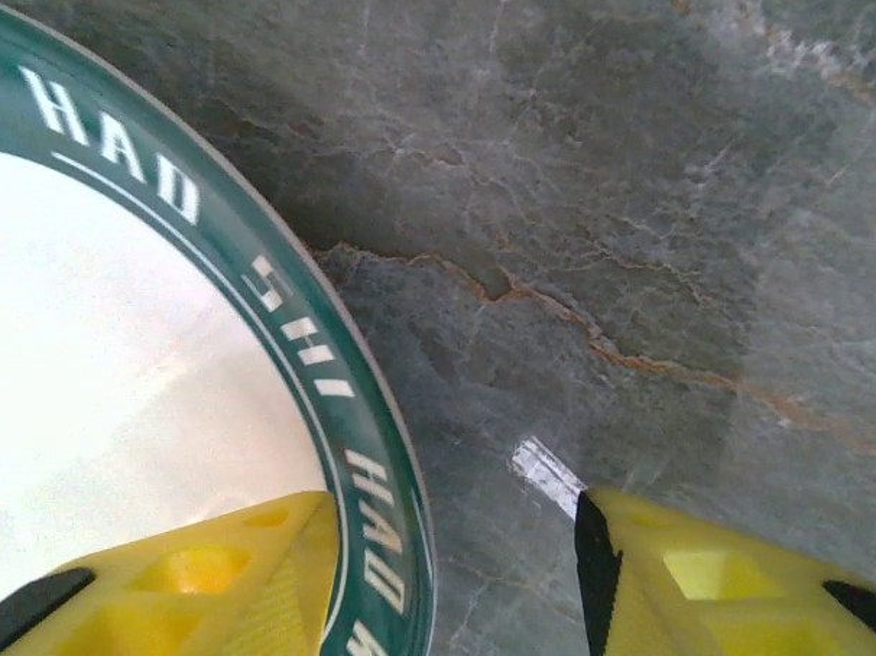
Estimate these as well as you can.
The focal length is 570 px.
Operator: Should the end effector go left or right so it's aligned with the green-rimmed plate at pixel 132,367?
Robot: left
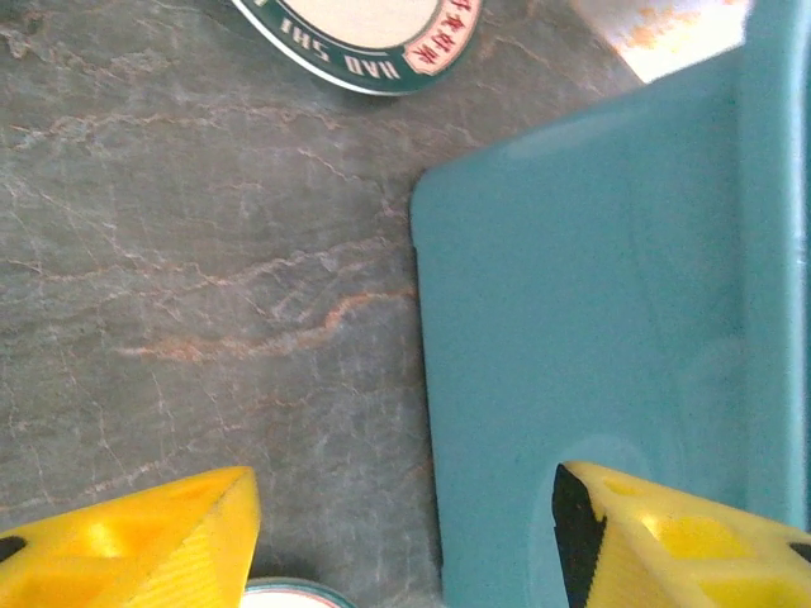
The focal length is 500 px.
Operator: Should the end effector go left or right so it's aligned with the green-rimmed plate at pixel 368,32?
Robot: left
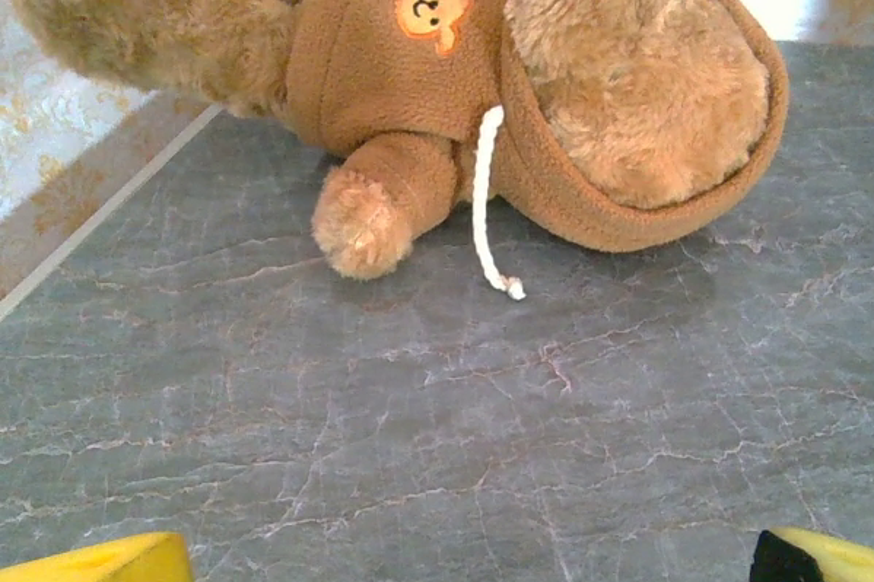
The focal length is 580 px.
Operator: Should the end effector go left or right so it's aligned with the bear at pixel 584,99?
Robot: right
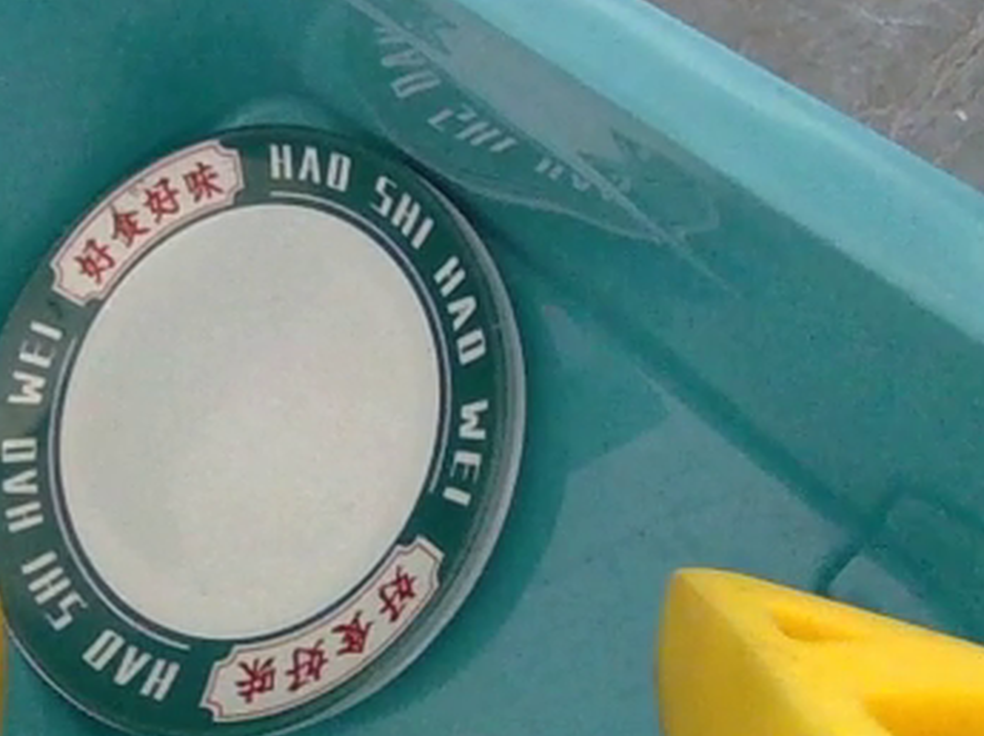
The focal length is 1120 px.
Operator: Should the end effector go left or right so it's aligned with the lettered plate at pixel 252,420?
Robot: left
